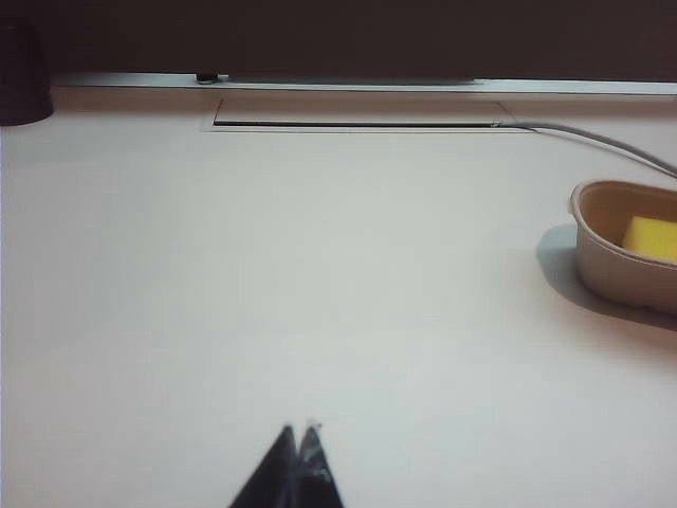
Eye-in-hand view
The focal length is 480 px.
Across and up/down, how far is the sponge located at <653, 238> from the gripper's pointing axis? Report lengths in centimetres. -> The gripper should go 21.4 cm right and 7.0 cm down.
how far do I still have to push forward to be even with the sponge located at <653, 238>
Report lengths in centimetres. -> 23.0 cm forward.
